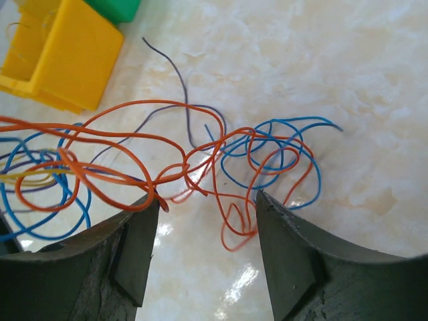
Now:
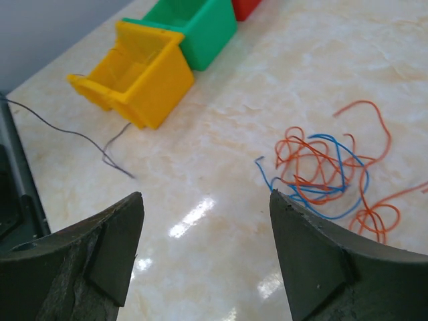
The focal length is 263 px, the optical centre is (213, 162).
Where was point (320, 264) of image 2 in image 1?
on the gripper
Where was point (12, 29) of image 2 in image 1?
out of view
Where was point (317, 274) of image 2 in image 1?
on the gripper
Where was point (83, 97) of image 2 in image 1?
hidden
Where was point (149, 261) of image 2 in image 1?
hidden
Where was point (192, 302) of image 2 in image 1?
[170, 299]
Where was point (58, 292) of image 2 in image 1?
on the gripper
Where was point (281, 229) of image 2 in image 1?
on the gripper
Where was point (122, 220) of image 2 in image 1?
on the gripper
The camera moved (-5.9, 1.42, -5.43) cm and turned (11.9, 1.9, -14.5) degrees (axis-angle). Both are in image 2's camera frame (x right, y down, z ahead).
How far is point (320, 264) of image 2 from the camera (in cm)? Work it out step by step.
Match in image 1: it moves with the camera, so can't triangulate
Estimated depth ≈ 8.3 cm
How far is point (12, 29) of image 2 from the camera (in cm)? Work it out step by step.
Match in image 1: out of view, so can't triangulate
Estimated depth ≈ 54.6 cm
